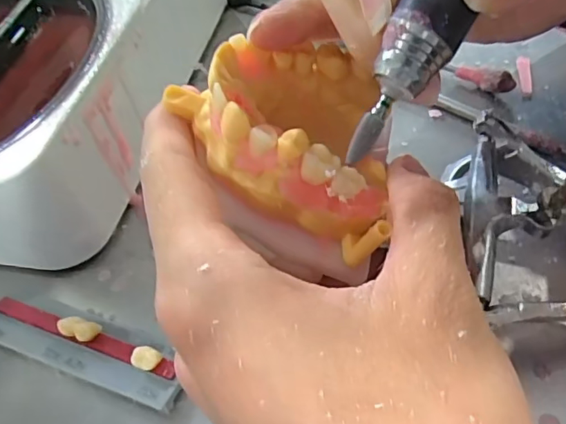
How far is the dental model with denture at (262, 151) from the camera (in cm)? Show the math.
Edges: (165, 90), (369, 269)
Real size: about 7.7 cm
Size in pixels = sqrt((369 - 165)^2 + (269 - 90)^2) = 271 px
Focal length: about 520 px
Depth = focal length * real size / size in pixels = 520 * 7.7 / 271 = 14.8 cm
